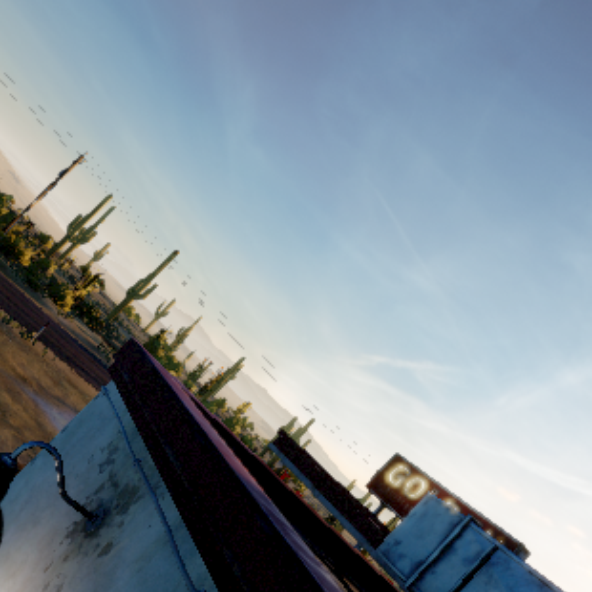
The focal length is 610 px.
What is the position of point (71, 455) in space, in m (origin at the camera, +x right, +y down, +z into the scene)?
(-1.30, 0.93, 3.35)

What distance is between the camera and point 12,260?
36883 mm

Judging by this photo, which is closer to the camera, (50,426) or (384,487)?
(50,426)

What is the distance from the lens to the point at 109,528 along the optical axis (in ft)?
8.42

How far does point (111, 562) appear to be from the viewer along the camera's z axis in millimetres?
2376

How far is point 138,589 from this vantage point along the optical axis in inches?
85.0

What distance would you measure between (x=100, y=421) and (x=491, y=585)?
2190mm

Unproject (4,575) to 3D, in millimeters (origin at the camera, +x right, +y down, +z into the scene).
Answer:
(-1445, 1388, 2818)

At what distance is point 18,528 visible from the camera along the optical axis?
122 inches

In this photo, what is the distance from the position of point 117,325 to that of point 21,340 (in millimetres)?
43453

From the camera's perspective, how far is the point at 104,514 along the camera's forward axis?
2.67m

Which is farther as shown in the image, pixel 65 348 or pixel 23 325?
pixel 65 348

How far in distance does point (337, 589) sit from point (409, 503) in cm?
1787

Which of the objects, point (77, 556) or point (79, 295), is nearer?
point (77, 556)

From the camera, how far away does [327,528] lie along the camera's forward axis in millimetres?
4467

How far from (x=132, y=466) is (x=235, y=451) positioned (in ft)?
4.12

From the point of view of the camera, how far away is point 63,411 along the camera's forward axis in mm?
19748

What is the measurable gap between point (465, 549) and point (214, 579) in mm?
1285

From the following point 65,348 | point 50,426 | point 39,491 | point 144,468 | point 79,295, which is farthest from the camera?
point 79,295

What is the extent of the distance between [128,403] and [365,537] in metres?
14.2

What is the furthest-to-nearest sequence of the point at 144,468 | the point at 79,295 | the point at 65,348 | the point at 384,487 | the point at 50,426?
1. the point at 79,295
2. the point at 65,348
3. the point at 384,487
4. the point at 50,426
5. the point at 144,468

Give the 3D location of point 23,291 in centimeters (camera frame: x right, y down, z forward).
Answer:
(-1568, -19, 3339)

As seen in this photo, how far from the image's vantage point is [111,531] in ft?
8.33
